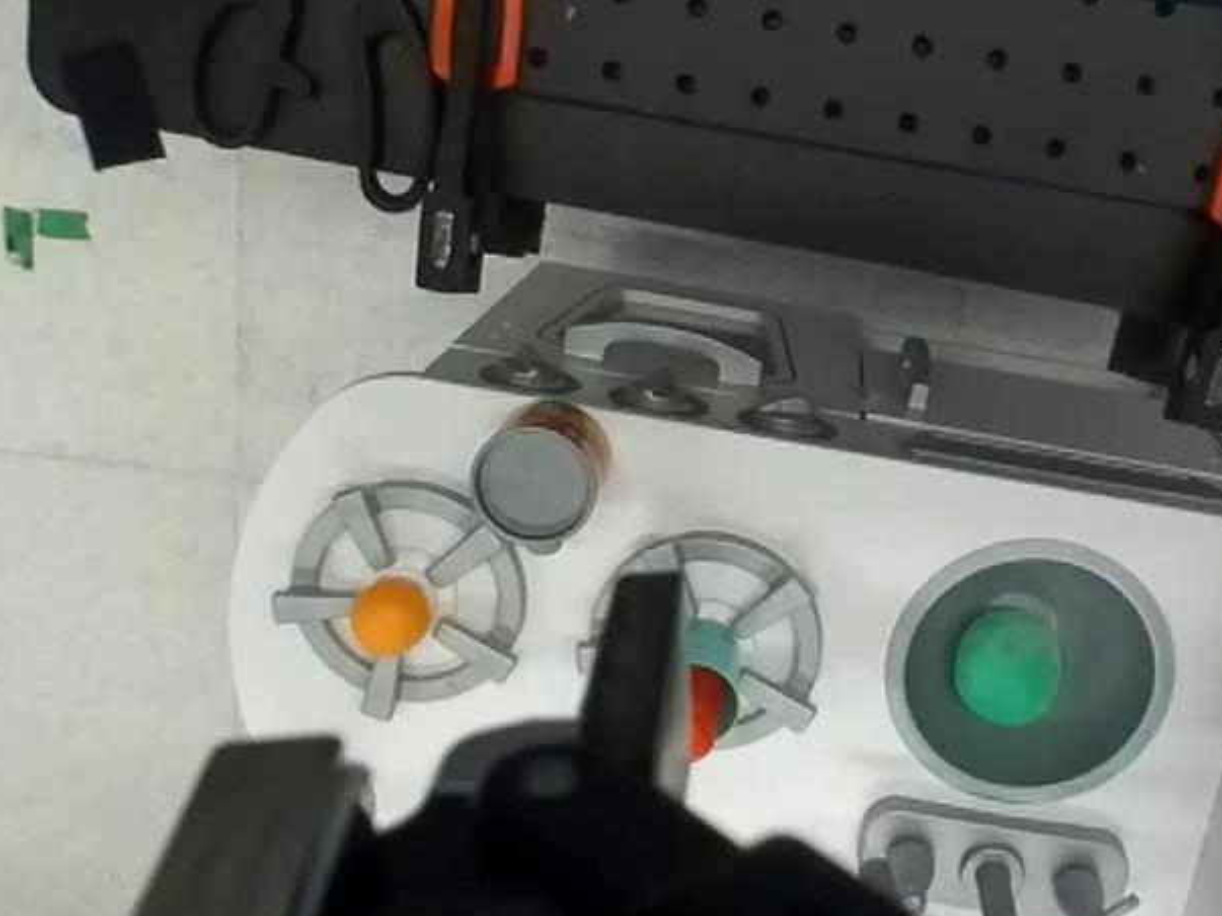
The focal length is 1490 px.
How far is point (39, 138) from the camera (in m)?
1.327
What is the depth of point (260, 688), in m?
0.920
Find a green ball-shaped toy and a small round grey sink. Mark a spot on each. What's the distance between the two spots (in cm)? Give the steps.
Green ball-shaped toy: pixel (1008, 669), depth: about 84.7 cm
Small round grey sink: pixel (1117, 688), depth: about 84.9 cm
Difference across the image: about 6.4 cm
Depth difference = 84.9 - 84.7 = 0.2 cm
Total distance = sqrt(difference across the image^2 + depth difference^2) = sqrt(6.4^2 + 0.2^2) = 6.4 cm
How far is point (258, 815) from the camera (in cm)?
10.6
